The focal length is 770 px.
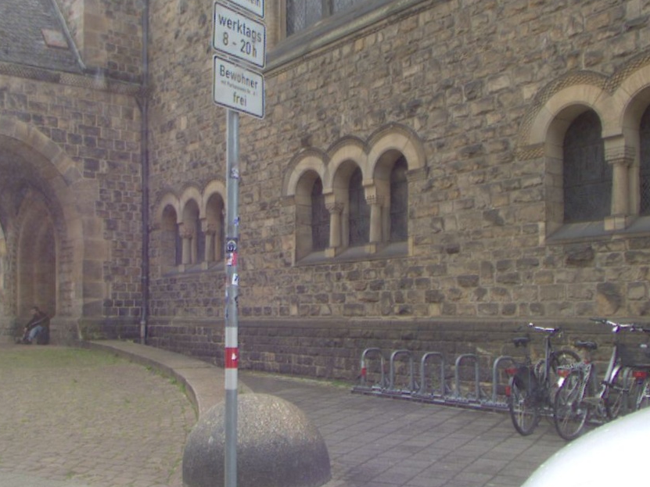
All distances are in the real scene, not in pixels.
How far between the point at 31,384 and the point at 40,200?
972 cm

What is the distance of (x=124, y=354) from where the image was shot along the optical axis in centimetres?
1575

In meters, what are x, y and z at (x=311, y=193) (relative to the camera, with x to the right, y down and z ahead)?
(-0.30, -0.90, 14.83)

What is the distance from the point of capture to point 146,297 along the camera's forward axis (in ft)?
61.9

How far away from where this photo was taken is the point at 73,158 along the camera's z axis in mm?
17993

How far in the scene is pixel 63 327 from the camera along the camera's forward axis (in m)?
18.6

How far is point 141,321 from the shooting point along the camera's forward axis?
18.6m

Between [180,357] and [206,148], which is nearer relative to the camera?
[180,357]

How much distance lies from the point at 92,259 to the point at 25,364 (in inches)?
167

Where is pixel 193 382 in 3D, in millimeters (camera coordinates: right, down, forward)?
(-1927, 1940, 10930)

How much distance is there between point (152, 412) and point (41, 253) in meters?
13.6

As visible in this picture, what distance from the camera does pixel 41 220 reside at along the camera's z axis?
70.7 feet

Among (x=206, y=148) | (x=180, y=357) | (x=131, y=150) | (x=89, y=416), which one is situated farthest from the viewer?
(x=131, y=150)

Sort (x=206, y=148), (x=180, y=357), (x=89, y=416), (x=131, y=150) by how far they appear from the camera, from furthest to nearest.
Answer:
1. (x=131, y=150)
2. (x=206, y=148)
3. (x=180, y=357)
4. (x=89, y=416)

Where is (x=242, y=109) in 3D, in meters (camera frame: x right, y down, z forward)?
(-0.41, -0.63, 3.80)

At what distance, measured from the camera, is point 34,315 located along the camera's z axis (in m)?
19.8

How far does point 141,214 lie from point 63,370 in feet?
19.9

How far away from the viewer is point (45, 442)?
8.04 m

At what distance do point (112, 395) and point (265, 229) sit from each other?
524 centimetres

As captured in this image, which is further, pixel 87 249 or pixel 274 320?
pixel 87 249

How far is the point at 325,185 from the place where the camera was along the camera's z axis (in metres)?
14.0

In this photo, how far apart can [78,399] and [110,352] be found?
19.7 ft
